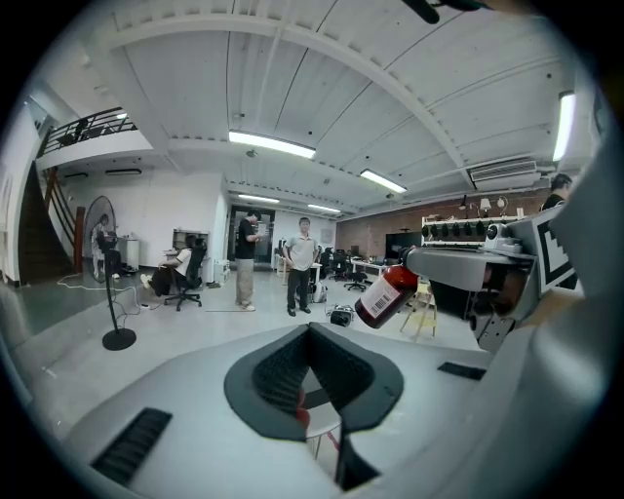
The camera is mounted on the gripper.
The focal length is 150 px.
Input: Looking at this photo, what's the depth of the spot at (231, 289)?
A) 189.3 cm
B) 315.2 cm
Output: B) 315.2 cm
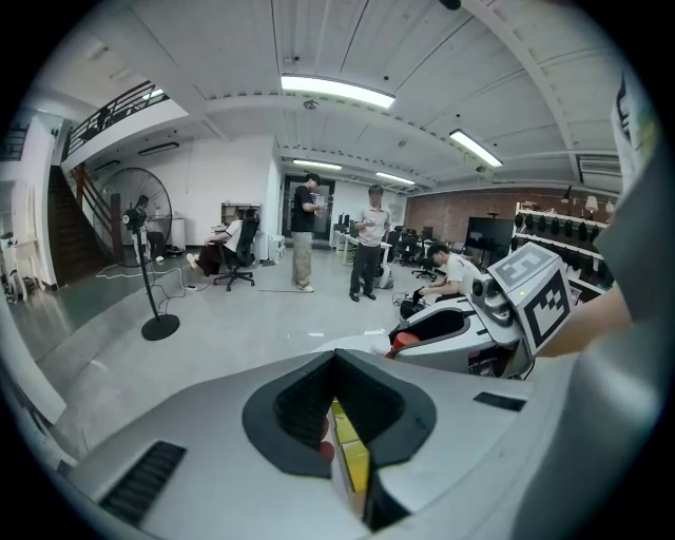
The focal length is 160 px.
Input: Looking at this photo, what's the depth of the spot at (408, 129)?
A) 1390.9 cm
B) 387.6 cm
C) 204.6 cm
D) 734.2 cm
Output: C) 204.6 cm
